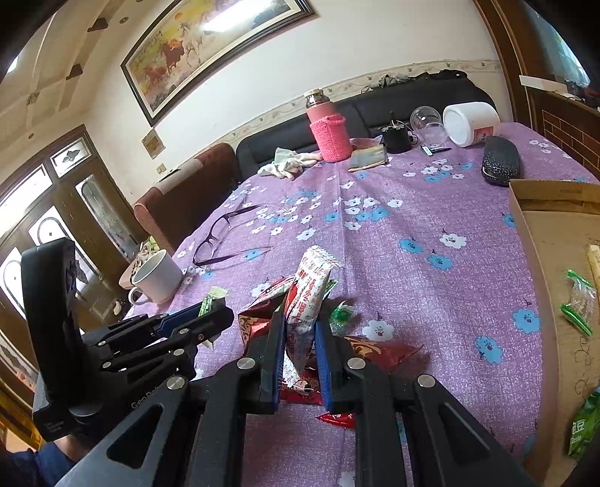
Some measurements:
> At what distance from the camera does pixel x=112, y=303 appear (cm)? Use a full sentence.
Along the camera's viewing axis, pixel x=112, y=303 is 235cm out.
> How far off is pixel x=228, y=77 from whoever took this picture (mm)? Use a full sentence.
Pixel x=228, y=77 lies at roughly 1366mm from the camera.
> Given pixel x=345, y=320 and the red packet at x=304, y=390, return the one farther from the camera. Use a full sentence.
Between pixel x=345, y=320 and the red packet at x=304, y=390, the object deeper in the scene is pixel x=345, y=320.
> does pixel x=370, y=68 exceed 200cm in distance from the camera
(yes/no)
No.
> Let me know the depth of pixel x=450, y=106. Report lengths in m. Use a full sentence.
Measured from the camera, pixel x=450, y=106 is 0.29m away.
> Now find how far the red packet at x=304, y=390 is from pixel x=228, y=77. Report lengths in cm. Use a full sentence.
The Euclidean distance from pixel x=228, y=77 to the red packet at x=304, y=390 measures 205cm.
